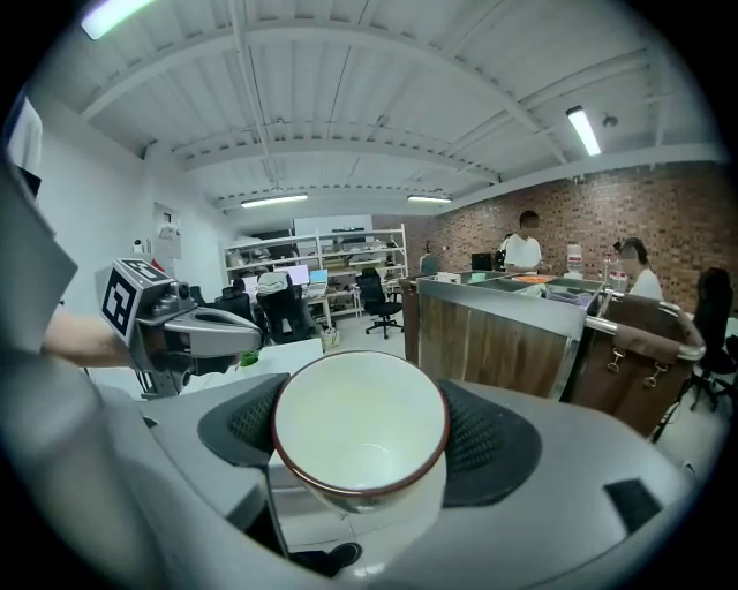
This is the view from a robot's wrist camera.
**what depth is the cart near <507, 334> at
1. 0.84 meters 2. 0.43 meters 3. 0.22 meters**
2.

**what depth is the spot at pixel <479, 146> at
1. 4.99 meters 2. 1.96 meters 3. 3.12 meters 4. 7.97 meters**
2.

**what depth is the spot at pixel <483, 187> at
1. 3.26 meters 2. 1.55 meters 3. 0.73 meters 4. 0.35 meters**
1.

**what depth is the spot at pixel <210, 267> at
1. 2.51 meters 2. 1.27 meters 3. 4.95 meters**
1.

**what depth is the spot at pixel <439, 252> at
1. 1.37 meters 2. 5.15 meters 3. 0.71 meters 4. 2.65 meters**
2.

